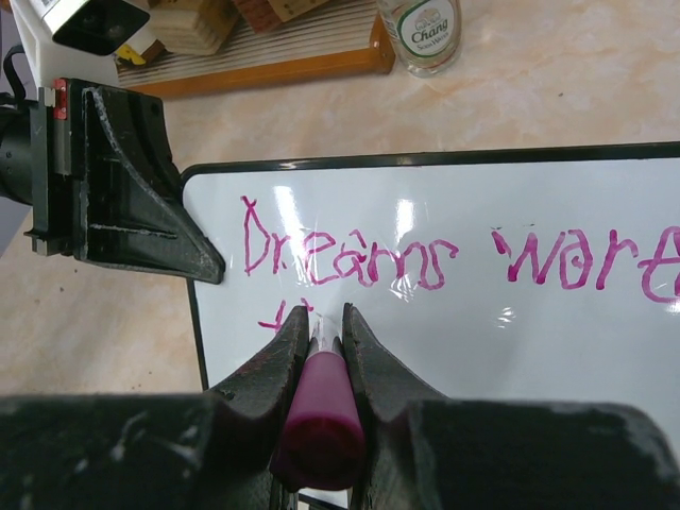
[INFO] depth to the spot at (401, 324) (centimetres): 20.5
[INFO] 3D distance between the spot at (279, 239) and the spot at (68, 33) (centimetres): 15.5
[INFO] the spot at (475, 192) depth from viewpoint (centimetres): 17.6
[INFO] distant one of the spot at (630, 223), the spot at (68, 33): spot at (68, 33)
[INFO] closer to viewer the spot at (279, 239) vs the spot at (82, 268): spot at (279, 239)
